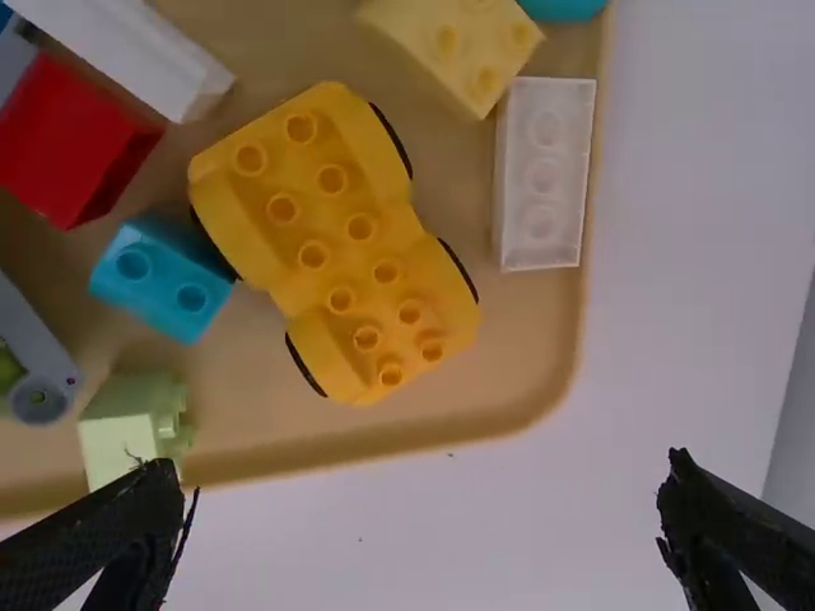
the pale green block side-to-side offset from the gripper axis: left: 82 mm
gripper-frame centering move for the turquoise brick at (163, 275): left: 69 mm, up: 22 mm
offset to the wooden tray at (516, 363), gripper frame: right: 40 mm, down: 37 mm, forward: 105 mm
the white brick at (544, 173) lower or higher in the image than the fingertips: higher
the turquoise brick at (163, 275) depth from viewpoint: 133 mm
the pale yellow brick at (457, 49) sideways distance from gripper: right: 11 mm
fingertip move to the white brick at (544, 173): right: 43 mm, up: 39 mm, forward: 106 mm
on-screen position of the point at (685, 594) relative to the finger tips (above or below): below
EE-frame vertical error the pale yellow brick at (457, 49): up: 78 mm
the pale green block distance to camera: 141 mm
